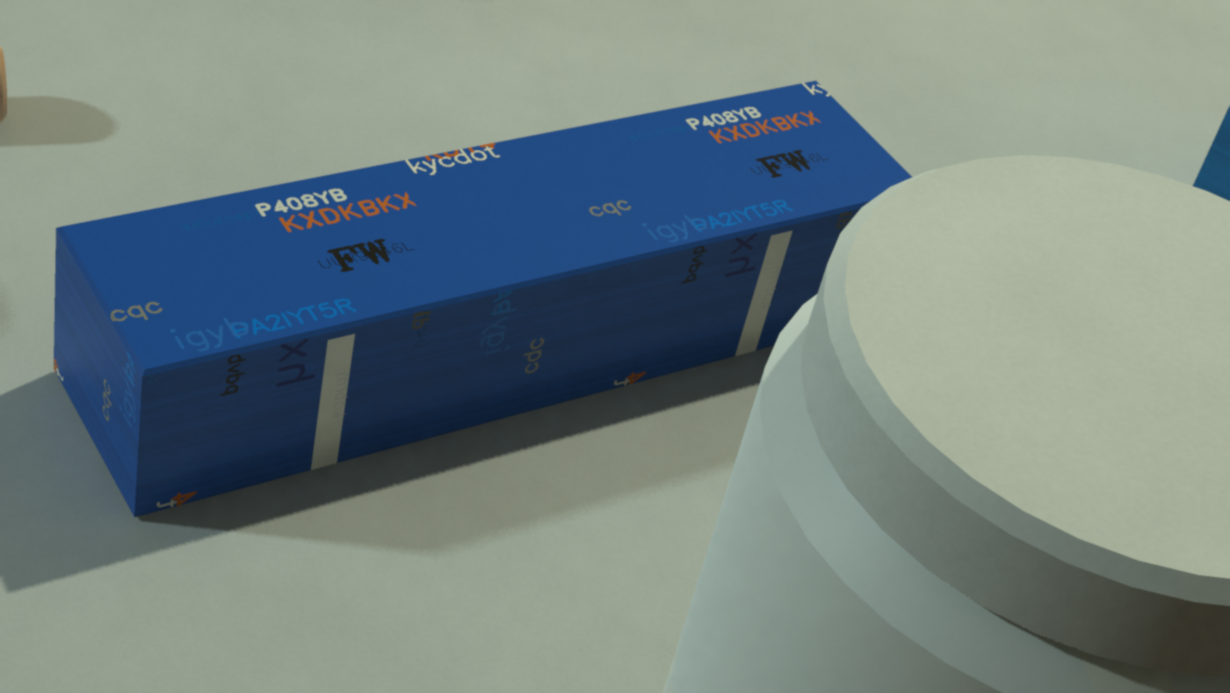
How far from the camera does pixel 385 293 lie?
1.312 ft

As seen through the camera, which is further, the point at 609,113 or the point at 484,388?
the point at 609,113

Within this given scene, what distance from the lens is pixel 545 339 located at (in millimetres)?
425

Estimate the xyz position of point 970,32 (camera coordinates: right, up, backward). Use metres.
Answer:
(0.100, 0.088, -0.590)

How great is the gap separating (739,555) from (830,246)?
20.5cm

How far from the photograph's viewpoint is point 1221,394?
0.241 m

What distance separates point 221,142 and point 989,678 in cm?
30.3

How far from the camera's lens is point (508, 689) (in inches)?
15.04

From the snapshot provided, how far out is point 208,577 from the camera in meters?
0.389

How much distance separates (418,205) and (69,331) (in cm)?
7.3

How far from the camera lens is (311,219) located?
413 millimetres

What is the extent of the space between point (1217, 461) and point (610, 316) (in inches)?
8.30

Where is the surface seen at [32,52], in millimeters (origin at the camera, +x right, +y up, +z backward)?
(-139, 70, -501)

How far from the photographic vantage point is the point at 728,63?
21.83 inches

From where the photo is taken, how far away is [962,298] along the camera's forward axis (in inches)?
9.67

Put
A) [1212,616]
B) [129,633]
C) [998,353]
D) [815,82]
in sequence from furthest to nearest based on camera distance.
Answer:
[815,82] → [129,633] → [998,353] → [1212,616]

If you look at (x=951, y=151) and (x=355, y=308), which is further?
(x=951, y=151)
